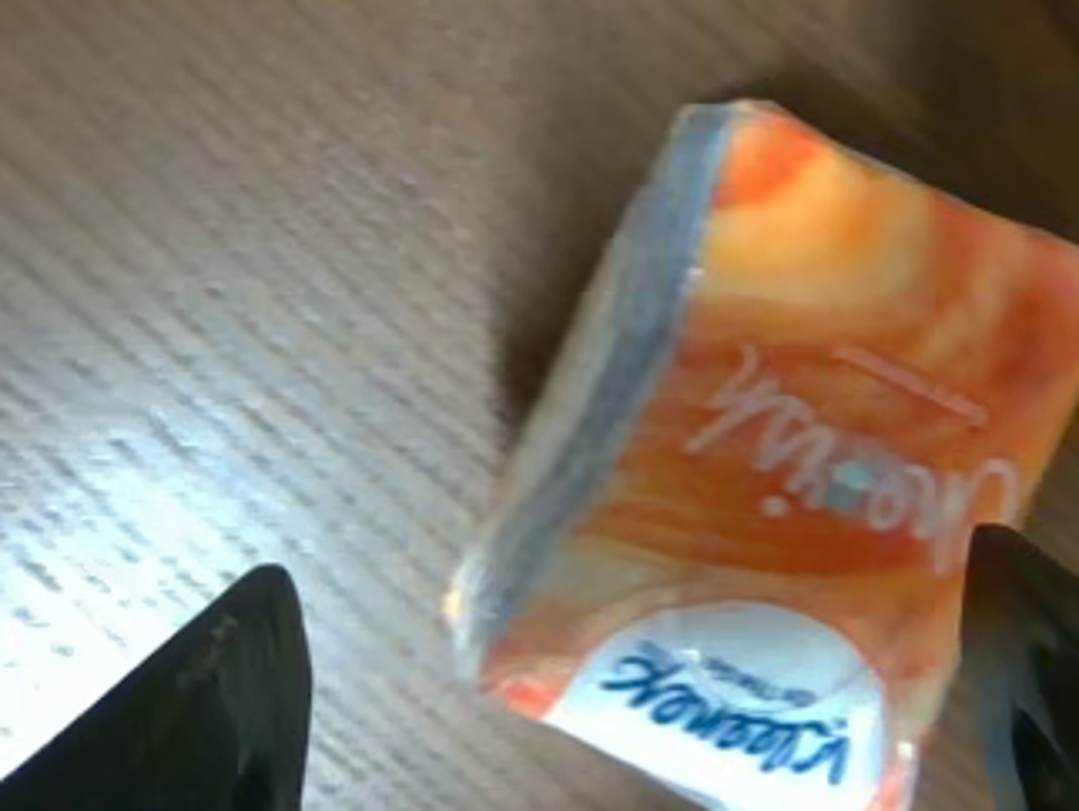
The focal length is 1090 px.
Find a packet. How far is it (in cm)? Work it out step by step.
Position in the image: (832, 350)
Edges: (645, 769), (916, 182)
Apparent size = √((916 − 645)² + (769 − 182)²) = 647 px
Actual size ≈ 7.0 cm
Distance = focal length × actual size ÷ apparent size = 1090 × 7.0 ÷ 647 = 11.8 cm
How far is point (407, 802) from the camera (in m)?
0.144
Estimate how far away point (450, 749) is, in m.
0.144
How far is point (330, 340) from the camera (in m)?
0.140
